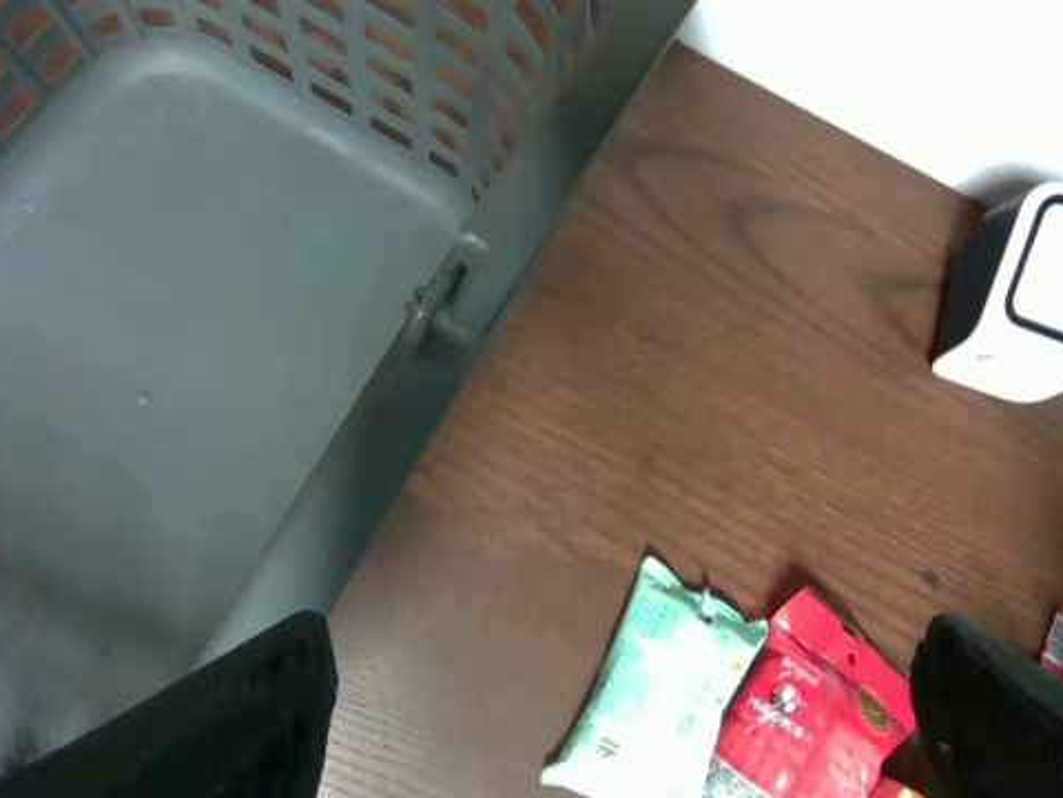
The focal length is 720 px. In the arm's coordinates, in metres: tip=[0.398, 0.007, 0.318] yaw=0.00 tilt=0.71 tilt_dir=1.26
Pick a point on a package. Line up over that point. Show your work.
Package: at (636, 754)
Going straight down, the gripper lands at: (469, 577)
Gap right in the image ≈ 0.090 m
Gap up in the image ≈ -0.091 m
Image right, in the arm's axes = (cos(yaw), sin(yaw)) = (cos(0.00), sin(0.00)) = (1.000, 0.000)
Image up, in the arm's axes = (-sin(yaw), cos(yaw)) = (0.000, 1.000)
Move = gap right * image right + gap up * image up = 0.090 * (1.000, 0.000) + (-0.091) * (0.000, 1.000) = (0.090, -0.091) m
Target = tip + move = (0.398, 0.007) + (0.090, -0.091) = (0.488, -0.084) m
Length of the move = sqrt(0.090^2 + (-0.091)^2) = 0.128 m
Already lined up (within 0.02 m)? 0.128 >= 0.02, so no
